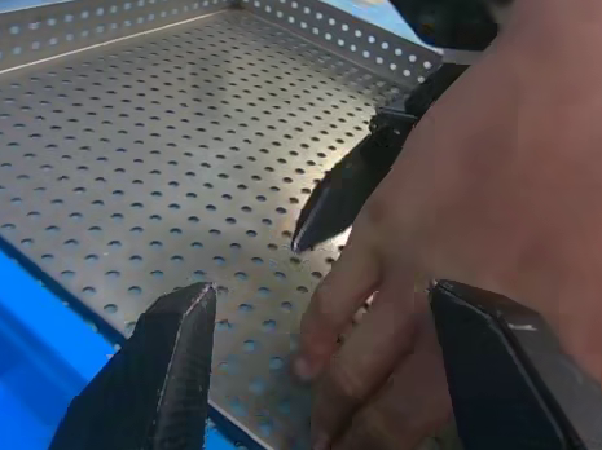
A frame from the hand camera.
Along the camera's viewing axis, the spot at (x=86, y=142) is 12in out.
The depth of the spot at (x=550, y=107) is 5in.
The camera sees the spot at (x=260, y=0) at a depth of 21in.
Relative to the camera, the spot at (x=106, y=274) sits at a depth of 9in.
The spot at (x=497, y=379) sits 3in from the camera.
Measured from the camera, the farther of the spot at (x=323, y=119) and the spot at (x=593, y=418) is the spot at (x=323, y=119).
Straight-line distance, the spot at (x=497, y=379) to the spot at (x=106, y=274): 8in.
